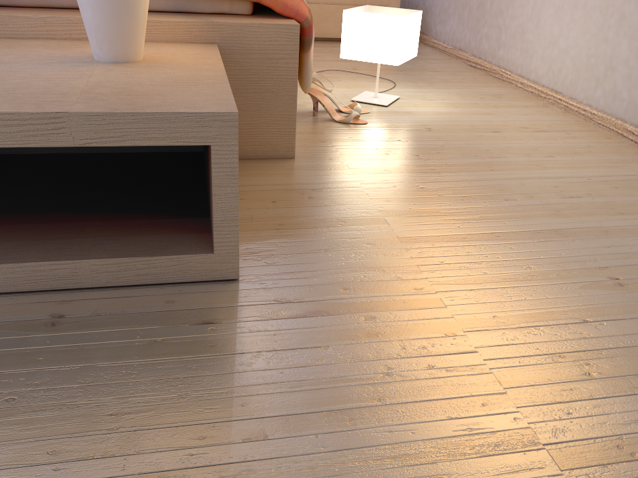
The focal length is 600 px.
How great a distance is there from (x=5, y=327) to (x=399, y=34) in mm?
1625

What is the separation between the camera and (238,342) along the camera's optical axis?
916 mm

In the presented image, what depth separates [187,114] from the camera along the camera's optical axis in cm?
93

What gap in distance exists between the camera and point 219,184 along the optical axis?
38.9 inches

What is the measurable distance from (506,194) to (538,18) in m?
1.39

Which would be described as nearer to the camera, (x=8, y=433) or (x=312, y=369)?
(x=8, y=433)

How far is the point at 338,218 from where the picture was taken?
134cm

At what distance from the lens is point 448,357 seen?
908mm

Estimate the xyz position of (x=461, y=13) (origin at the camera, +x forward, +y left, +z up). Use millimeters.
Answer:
(3255, -774, 1228)

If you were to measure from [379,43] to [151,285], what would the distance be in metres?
1.42

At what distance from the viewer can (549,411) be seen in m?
0.81

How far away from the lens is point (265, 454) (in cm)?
72

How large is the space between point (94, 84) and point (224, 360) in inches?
21.3

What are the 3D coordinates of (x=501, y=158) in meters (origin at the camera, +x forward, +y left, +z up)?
(1.78, -0.54, 0.24)

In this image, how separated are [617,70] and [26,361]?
80.9 inches

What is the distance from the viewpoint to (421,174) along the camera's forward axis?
1.62 metres

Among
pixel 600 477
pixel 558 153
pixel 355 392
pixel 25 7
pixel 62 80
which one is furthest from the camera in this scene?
pixel 558 153

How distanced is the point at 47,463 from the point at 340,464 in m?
0.34

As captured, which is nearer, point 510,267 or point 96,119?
point 96,119

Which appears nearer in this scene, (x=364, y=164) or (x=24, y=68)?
(x=24, y=68)

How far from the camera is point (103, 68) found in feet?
3.83

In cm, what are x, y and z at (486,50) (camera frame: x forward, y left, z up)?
(299, -84, 94)

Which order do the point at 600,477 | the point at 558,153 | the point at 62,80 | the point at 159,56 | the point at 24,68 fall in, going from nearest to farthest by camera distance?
the point at 600,477 < the point at 62,80 < the point at 24,68 < the point at 159,56 < the point at 558,153
